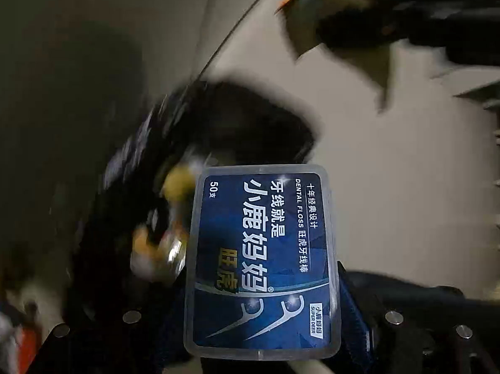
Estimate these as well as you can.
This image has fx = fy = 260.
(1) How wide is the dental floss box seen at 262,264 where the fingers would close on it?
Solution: roughly 0.061 m
